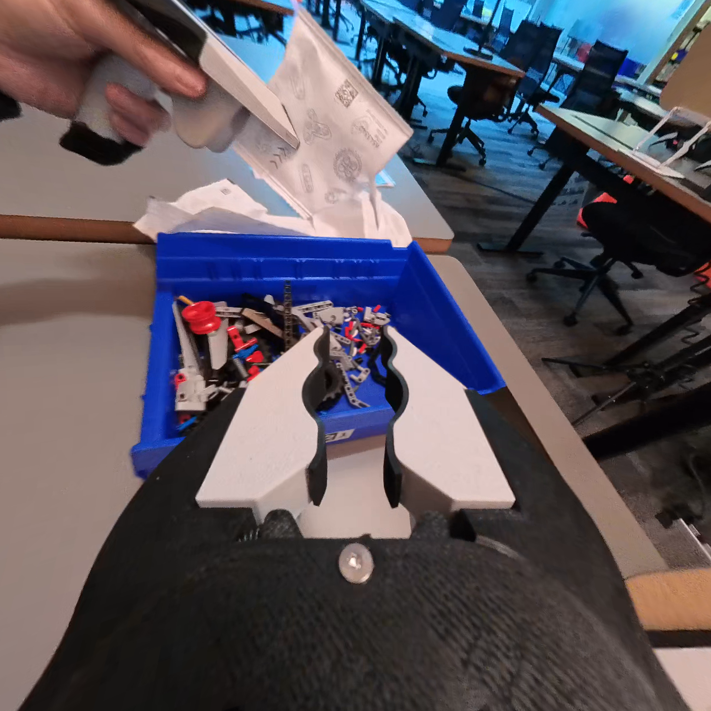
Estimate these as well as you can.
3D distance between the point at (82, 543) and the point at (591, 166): 201.8 centimeters
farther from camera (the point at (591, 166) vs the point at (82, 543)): the point at (591, 166)
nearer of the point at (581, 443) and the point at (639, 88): the point at (581, 443)
